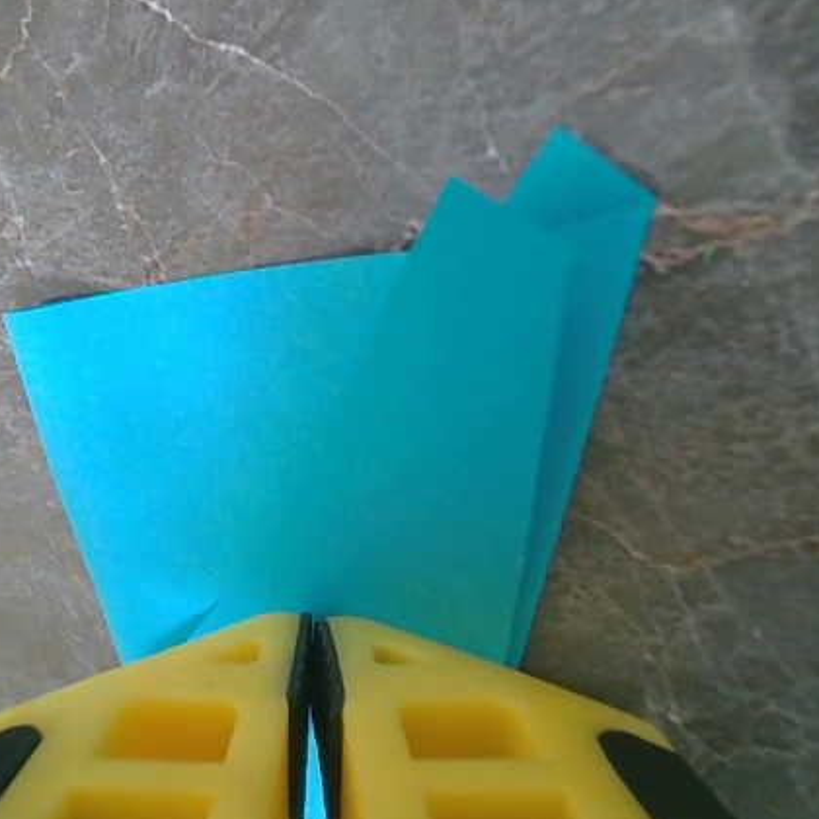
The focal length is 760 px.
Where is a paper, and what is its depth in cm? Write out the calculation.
Pixel: (348, 437)
Opposite edges: (329, 262), (455, 643)
Size in pixels = √((455 - 329)² + (643 - 262)²) = 401 px
Actual size ≈ 4.2 cm
Depth = focal length · actual size / size in pixels = 760 · 4.2 / 401 = 8.0 cm
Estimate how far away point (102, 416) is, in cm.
10.1
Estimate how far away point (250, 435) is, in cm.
8.6
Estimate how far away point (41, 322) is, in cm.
10.3
